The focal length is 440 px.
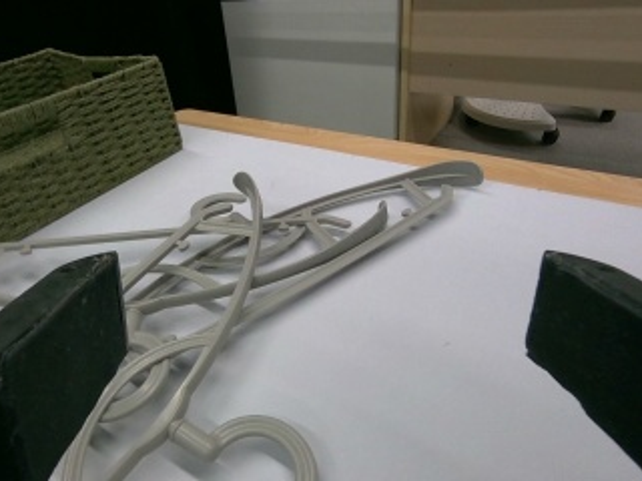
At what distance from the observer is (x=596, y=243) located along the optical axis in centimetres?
36.0

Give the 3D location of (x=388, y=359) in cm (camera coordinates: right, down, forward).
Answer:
(4.2, 7.6, 28.1)

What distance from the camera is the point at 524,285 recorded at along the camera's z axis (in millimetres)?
327

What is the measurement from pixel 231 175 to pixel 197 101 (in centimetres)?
118.3

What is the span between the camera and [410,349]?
286 millimetres

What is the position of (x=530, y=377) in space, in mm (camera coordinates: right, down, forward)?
(122, 81, 265)

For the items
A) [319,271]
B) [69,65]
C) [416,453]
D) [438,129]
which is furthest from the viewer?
[438,129]

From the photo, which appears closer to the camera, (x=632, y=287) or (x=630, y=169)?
(x=632, y=287)

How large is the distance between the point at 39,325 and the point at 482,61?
59.30 inches

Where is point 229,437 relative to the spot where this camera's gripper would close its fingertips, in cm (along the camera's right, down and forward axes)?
(-4.9, 10.1, 11.9)

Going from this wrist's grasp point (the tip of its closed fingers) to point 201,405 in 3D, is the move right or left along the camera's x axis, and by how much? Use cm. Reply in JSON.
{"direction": "left", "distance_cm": 7.3}

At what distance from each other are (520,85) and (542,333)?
57.06 inches

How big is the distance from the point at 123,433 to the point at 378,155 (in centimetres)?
40.7

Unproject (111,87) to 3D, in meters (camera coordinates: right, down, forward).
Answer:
(-0.234, -0.171, 0.467)

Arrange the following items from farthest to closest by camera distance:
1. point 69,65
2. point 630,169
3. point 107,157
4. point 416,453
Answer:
point 630,169, point 69,65, point 107,157, point 416,453

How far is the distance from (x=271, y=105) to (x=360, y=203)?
57.22 inches

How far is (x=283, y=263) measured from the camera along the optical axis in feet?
1.199

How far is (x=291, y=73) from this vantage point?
1654 millimetres

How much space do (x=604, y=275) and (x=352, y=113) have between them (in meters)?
1.631

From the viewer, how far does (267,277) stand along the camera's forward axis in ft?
1.102

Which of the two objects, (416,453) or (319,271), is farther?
(319,271)

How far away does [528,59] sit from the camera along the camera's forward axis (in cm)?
129.6

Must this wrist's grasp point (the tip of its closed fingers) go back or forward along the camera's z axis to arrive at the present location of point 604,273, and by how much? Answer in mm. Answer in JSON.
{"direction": "back", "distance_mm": 31}

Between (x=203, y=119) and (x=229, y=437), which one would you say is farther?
(x=203, y=119)

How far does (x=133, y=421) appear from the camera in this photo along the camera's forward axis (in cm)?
25.3

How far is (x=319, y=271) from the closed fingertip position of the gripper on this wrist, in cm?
22.8

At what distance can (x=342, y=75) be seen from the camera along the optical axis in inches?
62.05
